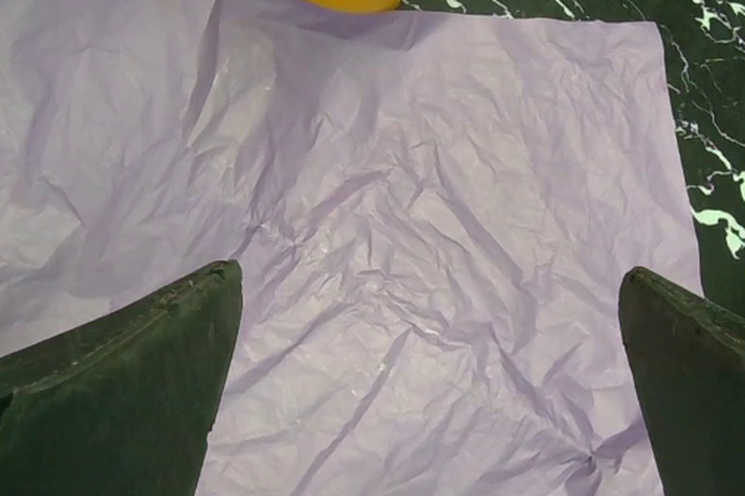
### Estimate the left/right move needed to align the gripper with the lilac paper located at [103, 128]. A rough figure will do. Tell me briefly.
Looks like 17 centimeters to the left.

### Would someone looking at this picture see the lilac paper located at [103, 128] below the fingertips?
No.

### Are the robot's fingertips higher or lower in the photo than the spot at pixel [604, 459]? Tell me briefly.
The robot's fingertips are higher in the photo.

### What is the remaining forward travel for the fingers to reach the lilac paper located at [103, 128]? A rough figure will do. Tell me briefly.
The lilac paper located at [103, 128]: 16 centimeters.

